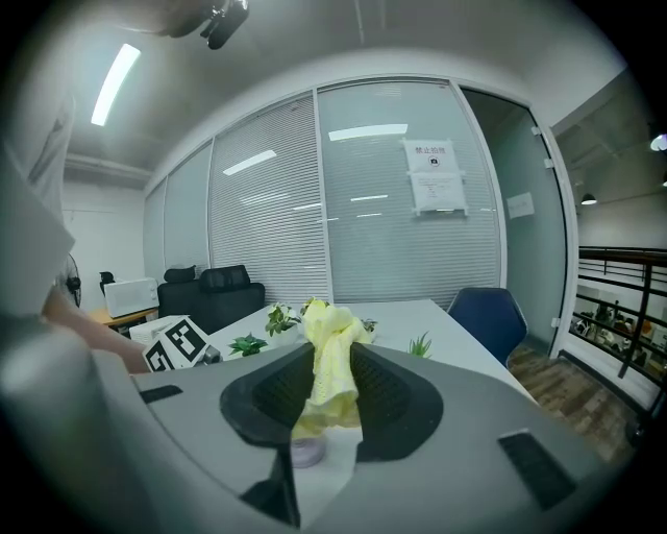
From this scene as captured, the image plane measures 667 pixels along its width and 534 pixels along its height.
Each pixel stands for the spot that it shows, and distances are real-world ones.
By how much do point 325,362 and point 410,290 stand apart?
890 millimetres

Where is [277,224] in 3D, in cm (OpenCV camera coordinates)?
(-36.3, -27.7, 102.3)

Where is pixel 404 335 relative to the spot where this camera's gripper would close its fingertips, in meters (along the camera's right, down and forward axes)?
(0.264, 0.190, 0.383)

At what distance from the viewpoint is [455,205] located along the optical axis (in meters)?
0.744

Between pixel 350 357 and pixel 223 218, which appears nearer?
pixel 350 357

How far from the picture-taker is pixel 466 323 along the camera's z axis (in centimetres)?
60.7

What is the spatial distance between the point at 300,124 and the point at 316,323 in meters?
1.400

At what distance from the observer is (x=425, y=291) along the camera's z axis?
0.832 metres

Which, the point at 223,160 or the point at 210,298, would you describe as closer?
the point at 210,298

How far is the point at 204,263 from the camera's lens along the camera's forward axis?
1.244m

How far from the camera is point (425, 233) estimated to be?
2.662 feet

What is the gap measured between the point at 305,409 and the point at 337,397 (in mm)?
26

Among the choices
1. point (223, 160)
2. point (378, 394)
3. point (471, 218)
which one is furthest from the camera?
point (223, 160)

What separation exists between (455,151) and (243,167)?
1.562 meters

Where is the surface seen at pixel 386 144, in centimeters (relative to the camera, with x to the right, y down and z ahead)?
(34.7, -76.2, 81.6)

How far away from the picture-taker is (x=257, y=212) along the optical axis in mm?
1057

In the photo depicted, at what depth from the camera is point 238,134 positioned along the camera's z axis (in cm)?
109.0

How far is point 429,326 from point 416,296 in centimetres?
36.1

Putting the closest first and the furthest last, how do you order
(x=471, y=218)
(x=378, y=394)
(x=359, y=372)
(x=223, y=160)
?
(x=378, y=394) < (x=359, y=372) < (x=471, y=218) < (x=223, y=160)

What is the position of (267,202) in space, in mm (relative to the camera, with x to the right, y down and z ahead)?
(-454, -446, 1033)

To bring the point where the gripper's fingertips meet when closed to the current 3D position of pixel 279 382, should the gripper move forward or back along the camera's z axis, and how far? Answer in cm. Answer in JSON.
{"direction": "back", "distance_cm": 4.0}

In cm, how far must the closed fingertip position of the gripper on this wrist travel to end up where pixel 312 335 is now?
0.7

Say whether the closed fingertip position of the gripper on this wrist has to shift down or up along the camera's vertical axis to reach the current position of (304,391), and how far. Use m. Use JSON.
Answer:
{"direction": "down", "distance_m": 0.032}

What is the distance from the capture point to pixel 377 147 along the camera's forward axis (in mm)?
831

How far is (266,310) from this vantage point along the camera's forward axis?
90.1cm

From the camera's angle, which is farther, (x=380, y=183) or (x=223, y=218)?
(x=223, y=218)

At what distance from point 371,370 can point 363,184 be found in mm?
984
